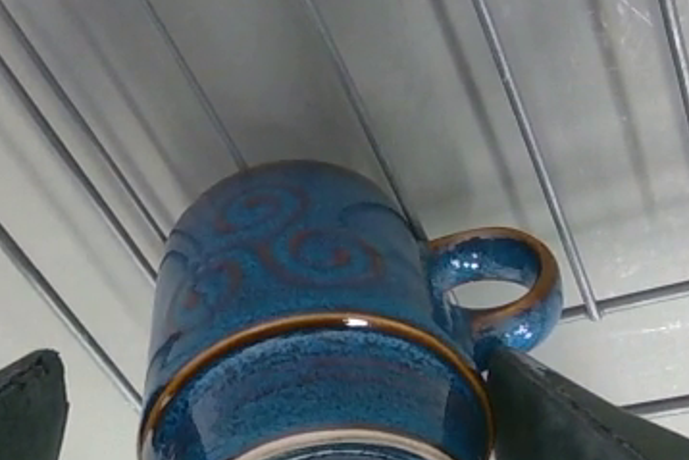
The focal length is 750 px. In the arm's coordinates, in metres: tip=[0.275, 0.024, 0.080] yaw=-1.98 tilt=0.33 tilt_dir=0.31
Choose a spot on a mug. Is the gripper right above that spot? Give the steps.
Mug: pixel (316, 434)
Spot straight below the gripper: (272, 367)
Offset right in the image ≈ 0.014 m
Offset up in the image ≈ 0.017 m (measured parallel to the ground, though from here the point appears below the landing spot)
Image right, in the arm's axes = (cos(yaw), sin(yaw)) = (cos(-1.98), sin(-1.98)) = (-0.398, -0.917)
Image up, in the arm's axes = (-sin(yaw), cos(yaw)) = (0.917, -0.398)
Move = offset right × image right + offset up × image up = 0.014 × (-0.398, -0.917) + 0.017 × (0.917, -0.398) = (0.010, -0.020) m
New position = tip + move = (0.275, 0.024) + (0.010, -0.020) = (0.285, 0.004) m
Length of the move = √(0.010² + (-0.020)²) = 0.022 m
Lined up (within 0.02 m)? 0.022 ≥ 0.02, so no
